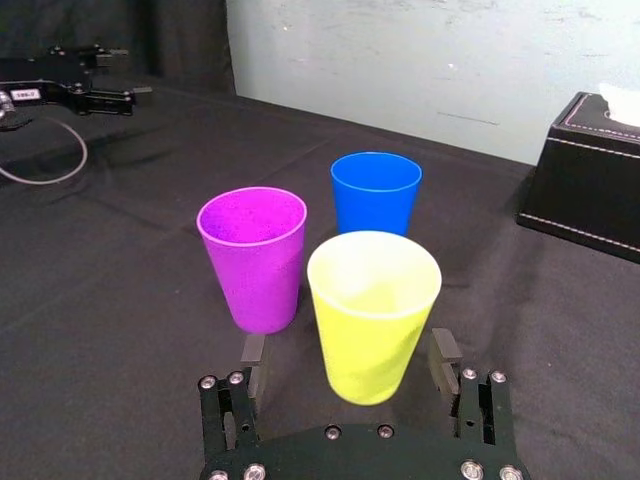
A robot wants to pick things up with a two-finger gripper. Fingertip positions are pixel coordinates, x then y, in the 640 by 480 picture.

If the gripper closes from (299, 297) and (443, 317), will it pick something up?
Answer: Yes

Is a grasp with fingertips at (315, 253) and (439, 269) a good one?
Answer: No

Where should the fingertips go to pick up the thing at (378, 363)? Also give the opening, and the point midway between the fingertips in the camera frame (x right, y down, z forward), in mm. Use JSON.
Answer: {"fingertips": [[290, 299], [451, 319]], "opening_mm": 84, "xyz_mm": [24, 33, 206]}

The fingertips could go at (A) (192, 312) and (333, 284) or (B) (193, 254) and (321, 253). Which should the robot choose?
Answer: B

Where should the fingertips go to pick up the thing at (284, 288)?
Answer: [[187, 262], [324, 245]]

